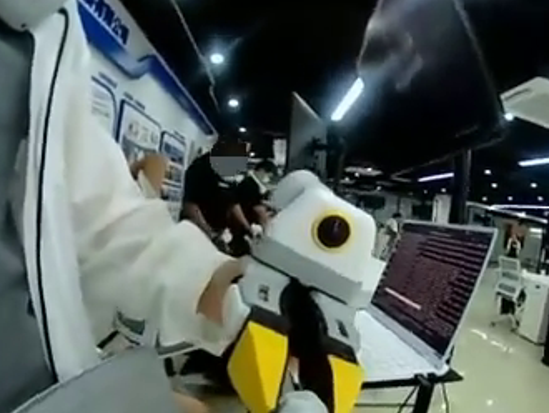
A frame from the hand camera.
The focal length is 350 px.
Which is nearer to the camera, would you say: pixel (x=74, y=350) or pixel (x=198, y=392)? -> Pixel (x=74, y=350).
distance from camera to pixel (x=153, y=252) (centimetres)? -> 33.5 cm.
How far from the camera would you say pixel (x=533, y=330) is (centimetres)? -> 304.8 cm.
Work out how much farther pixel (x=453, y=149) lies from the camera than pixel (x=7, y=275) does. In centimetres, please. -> 28.8 cm.
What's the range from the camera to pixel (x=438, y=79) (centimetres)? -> 49.0 cm.
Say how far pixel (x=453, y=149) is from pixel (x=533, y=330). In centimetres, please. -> 396.5 cm.
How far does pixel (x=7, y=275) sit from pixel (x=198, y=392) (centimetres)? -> 187.3 cm.
